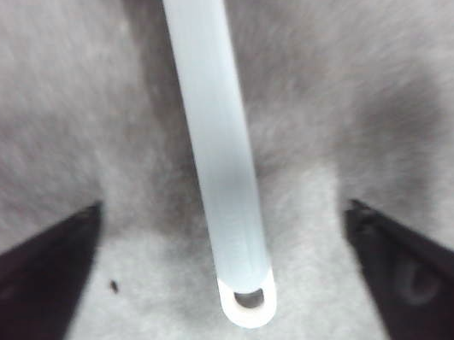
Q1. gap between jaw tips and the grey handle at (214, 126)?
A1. The gap is 0.030 m.

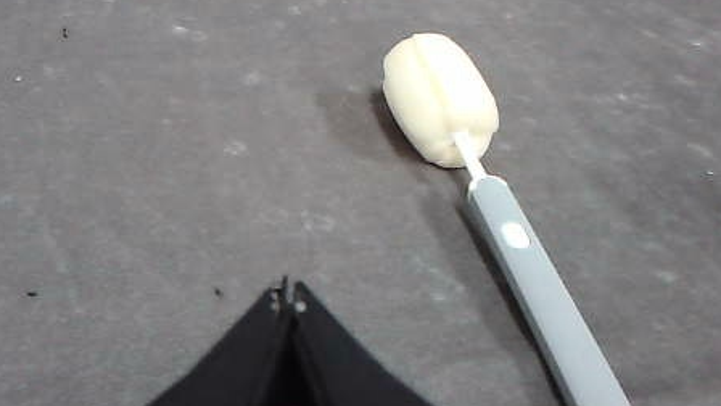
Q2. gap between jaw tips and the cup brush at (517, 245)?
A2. The gap is 0.213 m.

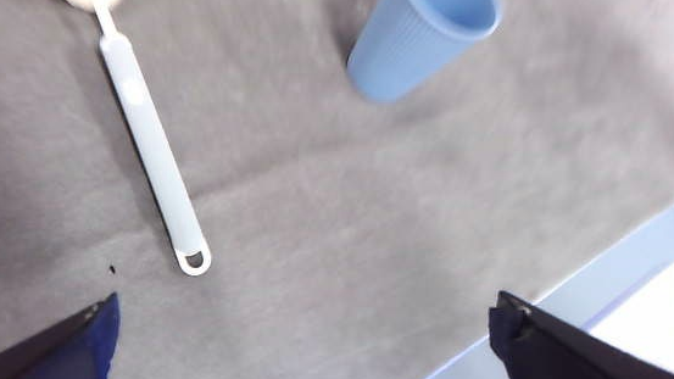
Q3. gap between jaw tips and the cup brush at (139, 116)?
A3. The gap is 0.258 m.

